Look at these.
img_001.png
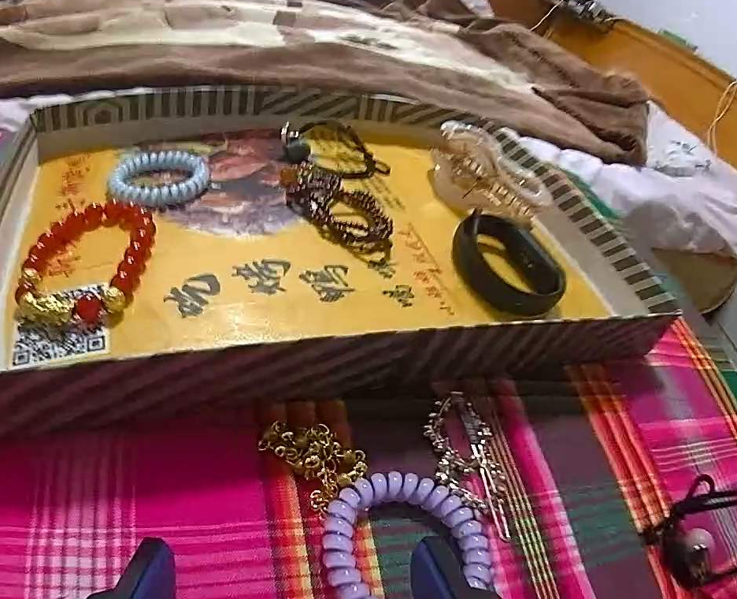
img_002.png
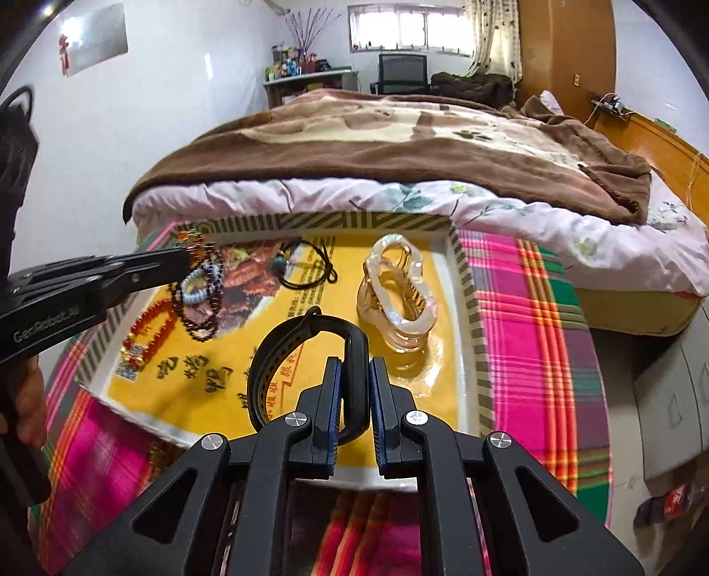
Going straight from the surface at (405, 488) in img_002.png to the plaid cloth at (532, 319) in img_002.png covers 17.5 cm.
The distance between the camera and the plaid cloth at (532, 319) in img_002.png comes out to 19.8 cm.
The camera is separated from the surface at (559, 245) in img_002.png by 38.2 cm.
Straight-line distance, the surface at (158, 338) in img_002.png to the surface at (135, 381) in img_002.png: 4.7 cm.
